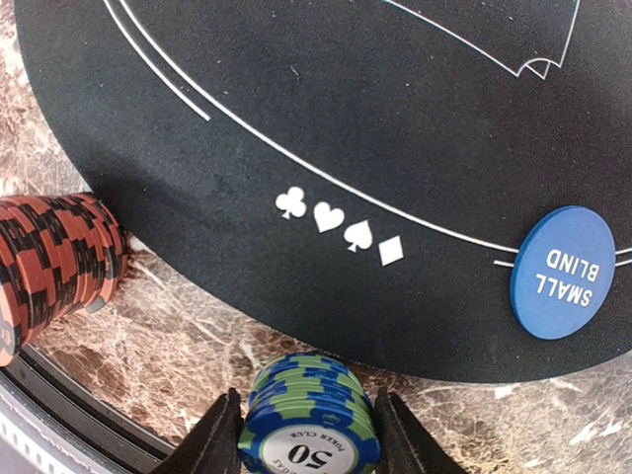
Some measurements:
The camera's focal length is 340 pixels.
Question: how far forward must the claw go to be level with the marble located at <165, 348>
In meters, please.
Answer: Around 0.023m to go.

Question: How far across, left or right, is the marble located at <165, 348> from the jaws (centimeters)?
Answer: Probably 5.3cm to the left.

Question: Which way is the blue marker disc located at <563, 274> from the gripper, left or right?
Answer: Hmm, right.

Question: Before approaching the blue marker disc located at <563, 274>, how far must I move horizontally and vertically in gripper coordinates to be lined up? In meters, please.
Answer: Move 0.087m to the right and 0.037m up.

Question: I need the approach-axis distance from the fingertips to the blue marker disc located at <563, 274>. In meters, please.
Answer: Around 0.016m to go.

